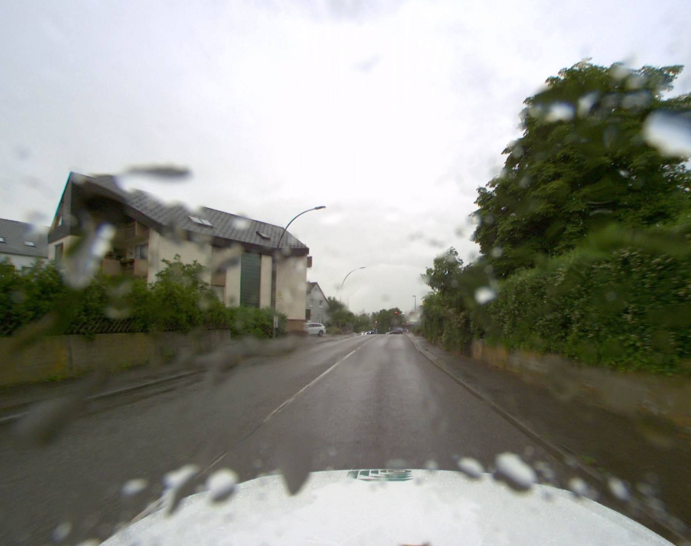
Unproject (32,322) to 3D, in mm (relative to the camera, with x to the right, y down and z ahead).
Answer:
(-6852, 1124, 9210)

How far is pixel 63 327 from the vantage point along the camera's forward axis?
996 cm

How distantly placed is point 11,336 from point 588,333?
1151 cm

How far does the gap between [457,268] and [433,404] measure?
11.3 m

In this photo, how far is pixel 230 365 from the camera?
46.9 ft

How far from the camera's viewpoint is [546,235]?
15376 millimetres

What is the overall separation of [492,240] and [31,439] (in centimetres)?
1714

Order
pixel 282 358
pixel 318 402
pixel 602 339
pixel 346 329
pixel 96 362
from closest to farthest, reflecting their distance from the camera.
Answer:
pixel 602 339, pixel 318 402, pixel 96 362, pixel 282 358, pixel 346 329

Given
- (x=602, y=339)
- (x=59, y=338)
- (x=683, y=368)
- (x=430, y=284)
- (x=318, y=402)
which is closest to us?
(x=683, y=368)

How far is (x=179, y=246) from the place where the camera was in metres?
29.2

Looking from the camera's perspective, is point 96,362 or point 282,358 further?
point 282,358

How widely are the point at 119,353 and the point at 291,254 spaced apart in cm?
2634

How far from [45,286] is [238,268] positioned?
75.5ft

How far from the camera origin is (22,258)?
125 ft

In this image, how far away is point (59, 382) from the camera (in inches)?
366

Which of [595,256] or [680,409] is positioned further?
[595,256]

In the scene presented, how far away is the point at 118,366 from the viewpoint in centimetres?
1167

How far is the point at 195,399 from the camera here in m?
8.11

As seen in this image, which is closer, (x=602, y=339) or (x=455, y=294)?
(x=602, y=339)

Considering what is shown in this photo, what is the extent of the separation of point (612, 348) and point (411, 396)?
3736mm

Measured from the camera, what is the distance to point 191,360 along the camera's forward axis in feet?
48.3

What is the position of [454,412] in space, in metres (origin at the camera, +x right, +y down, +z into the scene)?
(1.82, 2.30, 6.26)

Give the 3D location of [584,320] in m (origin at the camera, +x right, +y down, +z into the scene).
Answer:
(4.29, 0.83, 6.76)
